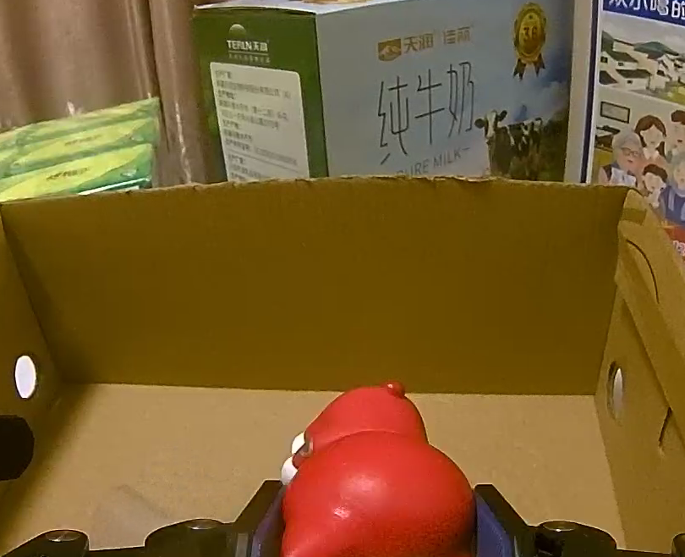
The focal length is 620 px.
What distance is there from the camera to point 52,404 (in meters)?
0.36

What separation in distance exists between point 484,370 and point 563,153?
0.27m

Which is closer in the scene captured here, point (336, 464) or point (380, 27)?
point (336, 464)

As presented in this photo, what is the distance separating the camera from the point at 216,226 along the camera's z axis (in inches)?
11.99

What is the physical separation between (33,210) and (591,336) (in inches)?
11.96

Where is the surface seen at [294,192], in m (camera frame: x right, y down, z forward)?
(-0.022, -0.040, 0.291)

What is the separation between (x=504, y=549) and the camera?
9.5 centimetres

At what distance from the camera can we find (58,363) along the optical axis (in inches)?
14.61

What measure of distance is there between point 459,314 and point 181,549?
0.25 meters

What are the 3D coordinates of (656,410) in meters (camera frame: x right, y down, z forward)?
(0.123, 0.050, 0.222)

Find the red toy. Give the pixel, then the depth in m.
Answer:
[377, 510], 0.113 m

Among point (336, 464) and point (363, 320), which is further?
point (363, 320)

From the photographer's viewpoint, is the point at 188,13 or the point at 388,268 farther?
the point at 188,13

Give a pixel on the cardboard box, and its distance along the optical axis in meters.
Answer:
(314, 276), 0.313 meters

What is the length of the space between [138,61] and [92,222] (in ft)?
3.98

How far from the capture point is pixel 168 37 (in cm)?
125.1

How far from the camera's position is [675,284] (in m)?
0.21

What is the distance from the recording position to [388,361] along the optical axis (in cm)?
33.6

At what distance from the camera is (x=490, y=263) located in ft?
0.97
